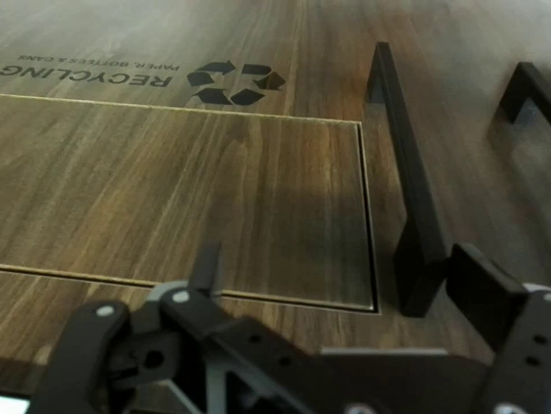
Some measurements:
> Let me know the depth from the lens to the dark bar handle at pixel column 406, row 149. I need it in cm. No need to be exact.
roughly 22 centimetres
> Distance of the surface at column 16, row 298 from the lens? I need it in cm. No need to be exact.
roughly 17 centimetres
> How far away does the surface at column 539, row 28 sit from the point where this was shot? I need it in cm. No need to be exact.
roughly 46 centimetres
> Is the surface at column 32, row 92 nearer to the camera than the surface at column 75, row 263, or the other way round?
the surface at column 75, row 263
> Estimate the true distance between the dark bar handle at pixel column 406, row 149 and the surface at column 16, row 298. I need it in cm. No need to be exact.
roughly 19 centimetres
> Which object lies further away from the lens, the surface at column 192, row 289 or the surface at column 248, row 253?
the surface at column 248, row 253
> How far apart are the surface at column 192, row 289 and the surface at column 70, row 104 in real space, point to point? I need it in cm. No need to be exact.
roughly 23 centimetres
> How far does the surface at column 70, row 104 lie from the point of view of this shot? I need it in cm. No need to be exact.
roughly 29 centimetres
